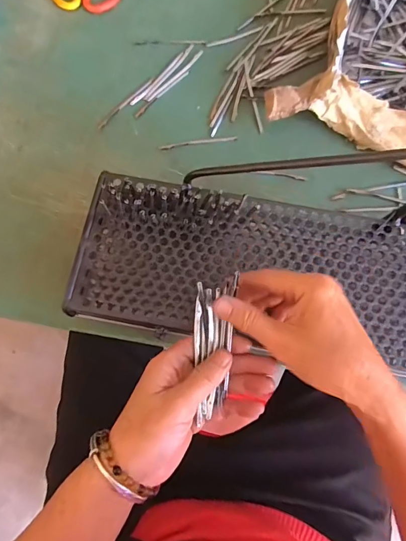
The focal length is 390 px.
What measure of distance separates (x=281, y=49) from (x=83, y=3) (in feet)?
0.936

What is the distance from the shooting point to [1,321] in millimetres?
1037

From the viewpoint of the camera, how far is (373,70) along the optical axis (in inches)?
19.33

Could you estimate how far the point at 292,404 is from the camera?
53.2 centimetres

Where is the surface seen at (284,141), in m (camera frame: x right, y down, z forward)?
(0.106, -0.168, 0.497)

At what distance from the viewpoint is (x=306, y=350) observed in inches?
10.80

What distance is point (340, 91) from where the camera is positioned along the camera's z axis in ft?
1.531

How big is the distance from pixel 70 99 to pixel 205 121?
18.2 cm

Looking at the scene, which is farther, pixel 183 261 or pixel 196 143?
pixel 196 143

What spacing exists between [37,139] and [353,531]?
0.586 metres

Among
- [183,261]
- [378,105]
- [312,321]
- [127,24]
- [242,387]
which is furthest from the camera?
[127,24]

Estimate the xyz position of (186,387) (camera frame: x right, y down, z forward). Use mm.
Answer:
(-13, 87, 295)

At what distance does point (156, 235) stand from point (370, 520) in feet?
1.231

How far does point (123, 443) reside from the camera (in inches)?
10.98

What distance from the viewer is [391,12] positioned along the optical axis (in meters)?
0.498

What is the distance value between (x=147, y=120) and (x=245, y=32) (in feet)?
0.616

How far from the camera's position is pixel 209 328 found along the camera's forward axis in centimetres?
32.3

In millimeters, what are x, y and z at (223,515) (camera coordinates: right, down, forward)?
(19, 236, 392)

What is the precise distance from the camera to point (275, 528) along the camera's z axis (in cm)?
38.4

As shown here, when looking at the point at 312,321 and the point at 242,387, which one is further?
the point at 242,387

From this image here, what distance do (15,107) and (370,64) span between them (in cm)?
46.6

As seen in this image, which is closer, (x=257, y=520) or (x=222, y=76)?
(x=257, y=520)

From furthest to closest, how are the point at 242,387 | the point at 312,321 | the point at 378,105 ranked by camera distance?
1. the point at 378,105
2. the point at 242,387
3. the point at 312,321
